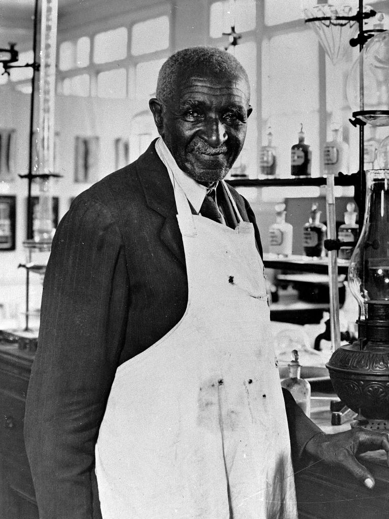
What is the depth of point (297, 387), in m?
1.78
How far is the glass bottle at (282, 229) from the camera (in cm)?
329.1
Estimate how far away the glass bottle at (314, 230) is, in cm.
309.4
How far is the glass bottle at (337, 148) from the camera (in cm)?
298.6
